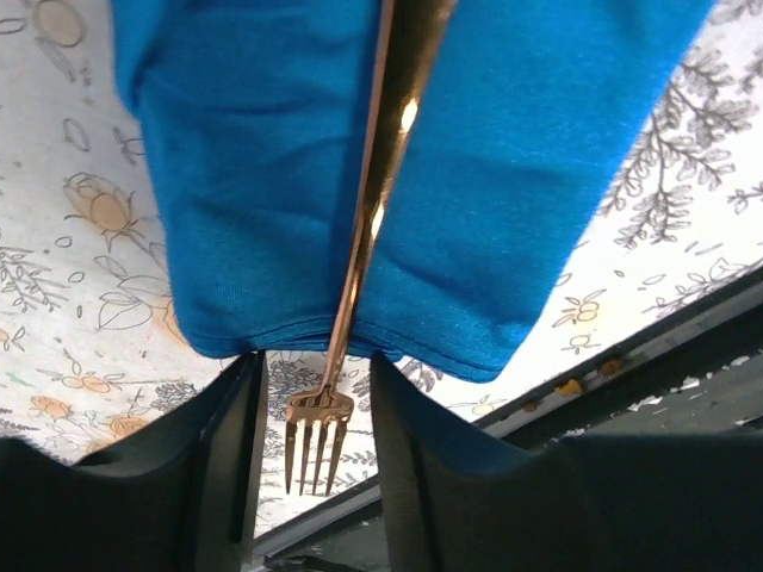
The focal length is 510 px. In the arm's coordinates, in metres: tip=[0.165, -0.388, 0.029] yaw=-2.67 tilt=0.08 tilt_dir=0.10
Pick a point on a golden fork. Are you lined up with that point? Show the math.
Golden fork: at (407, 36)
Spot straight below the gripper: (315, 356)
Offset right in the picture ≈ 0.015 m
Offset up in the picture ≈ 0.090 m
Picture right, in the arm's axes = (cos(yaw), sin(yaw)) = (cos(-2.67), sin(-2.67)) = (-0.891, -0.454)
Picture up, in the arm's axes = (-sin(yaw), cos(yaw)) = (0.454, -0.891)
Move = offset right × picture right + offset up × picture up = 0.015 × (-0.891, -0.454) + 0.090 × (0.454, -0.891) = (0.027, -0.087) m
Goal = tip + move = (0.165, -0.388) + (0.027, -0.087) = (0.192, -0.475) m
Length of the move = √(0.027² + (-0.087)²) = 0.091 m
Lined up (within 0.02 m)? 0.091 ≥ 0.02, so no
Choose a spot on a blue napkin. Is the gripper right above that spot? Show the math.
Blue napkin: at (244, 72)
Spot straight below the gripper: (315, 356)
Offset right in the picture ≈ -0.012 m
Offset up in the picture ≈ 0.085 m
Picture right, in the arm's axes = (cos(yaw), sin(yaw)) = (cos(-2.67), sin(-2.67)) = (-0.891, -0.454)
Picture up, in the arm's axes = (-sin(yaw), cos(yaw)) = (0.454, -0.891)
Move = offset right × picture right + offset up × picture up = -0.012 × (-0.891, -0.454) + 0.085 × (0.454, -0.891) = (0.049, -0.070) m
Goal = tip + move = (0.165, -0.388) + (0.049, -0.070) = (0.214, -0.458) m
Length of the move = √(0.049² + (-0.070)²) = 0.085 m
Lined up (within 0.02 m)? 0.085 ≥ 0.02, so no
